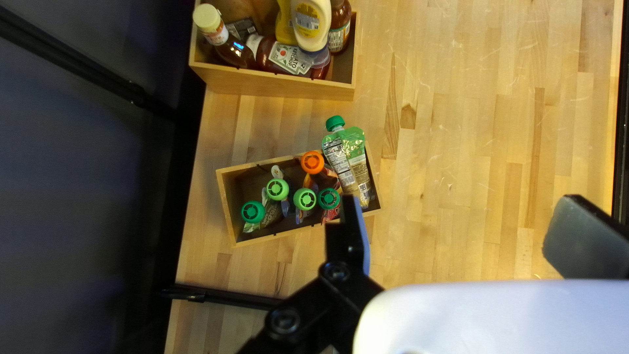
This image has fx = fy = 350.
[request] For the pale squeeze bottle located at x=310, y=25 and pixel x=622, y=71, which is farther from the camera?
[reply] Pixel x=622, y=71
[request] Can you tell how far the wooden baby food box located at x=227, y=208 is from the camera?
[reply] 0.57 m
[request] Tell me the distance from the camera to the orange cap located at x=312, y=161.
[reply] 0.59 m
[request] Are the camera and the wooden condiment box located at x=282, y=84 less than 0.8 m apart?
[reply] Yes
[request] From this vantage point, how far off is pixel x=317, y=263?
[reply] 0.63 m
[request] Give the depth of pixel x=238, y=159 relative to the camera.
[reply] 0.66 m
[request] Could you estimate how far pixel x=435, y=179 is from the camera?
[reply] 0.63 m
